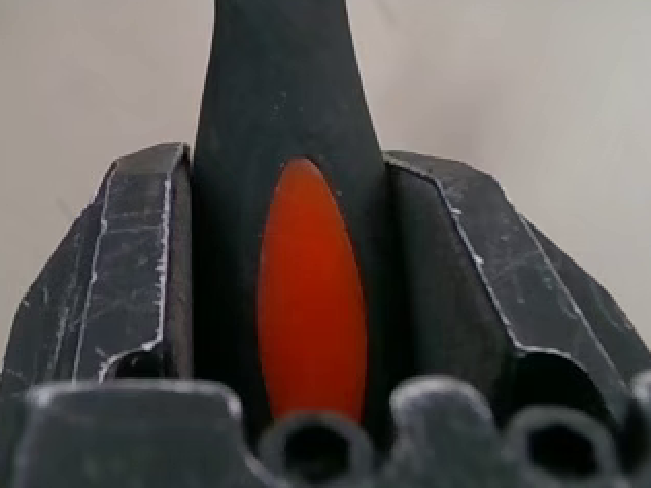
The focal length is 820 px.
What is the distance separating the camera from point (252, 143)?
0.283 ft

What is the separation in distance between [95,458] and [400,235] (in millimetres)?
42

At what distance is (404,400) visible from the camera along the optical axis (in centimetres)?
6.3

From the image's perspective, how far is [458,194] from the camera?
0.082 metres

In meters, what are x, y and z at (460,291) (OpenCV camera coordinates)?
(0.011, 0.004, 0.072)

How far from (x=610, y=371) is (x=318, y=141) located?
37 millimetres

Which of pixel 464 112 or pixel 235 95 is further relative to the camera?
pixel 464 112

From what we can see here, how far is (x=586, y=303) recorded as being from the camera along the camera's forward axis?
7.1 centimetres

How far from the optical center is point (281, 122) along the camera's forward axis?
8.6 centimetres

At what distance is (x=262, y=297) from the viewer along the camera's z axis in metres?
0.079

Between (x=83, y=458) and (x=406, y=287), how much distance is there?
3.9 cm

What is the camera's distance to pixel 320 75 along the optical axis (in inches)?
3.54

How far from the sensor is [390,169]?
9.3 cm

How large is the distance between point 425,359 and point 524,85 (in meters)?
0.095

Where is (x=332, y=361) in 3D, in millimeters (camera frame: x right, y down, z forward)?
(1, 11, 77)

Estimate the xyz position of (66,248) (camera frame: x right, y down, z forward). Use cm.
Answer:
(-2.4, 0.0, 7.6)

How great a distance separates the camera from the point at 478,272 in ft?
0.232

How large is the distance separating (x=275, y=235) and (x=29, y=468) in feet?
0.109

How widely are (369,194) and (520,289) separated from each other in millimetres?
23
